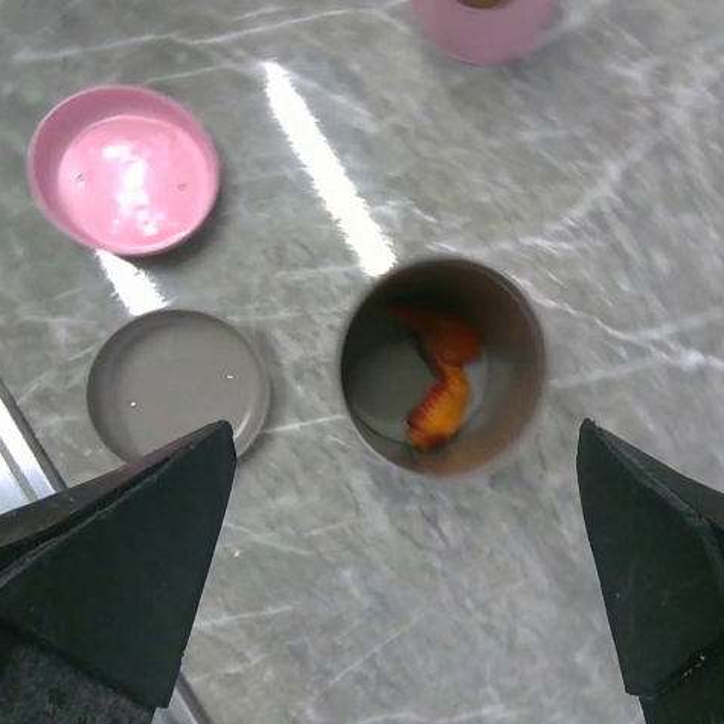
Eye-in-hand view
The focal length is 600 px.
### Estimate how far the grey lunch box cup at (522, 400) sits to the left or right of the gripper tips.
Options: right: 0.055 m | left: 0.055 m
right: 0.055 m

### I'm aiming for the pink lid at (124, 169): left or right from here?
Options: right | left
left

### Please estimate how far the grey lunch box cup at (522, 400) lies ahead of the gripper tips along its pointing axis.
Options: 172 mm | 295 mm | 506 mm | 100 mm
100 mm

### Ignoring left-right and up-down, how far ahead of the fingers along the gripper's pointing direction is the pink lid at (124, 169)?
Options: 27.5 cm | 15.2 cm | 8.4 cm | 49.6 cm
27.5 cm

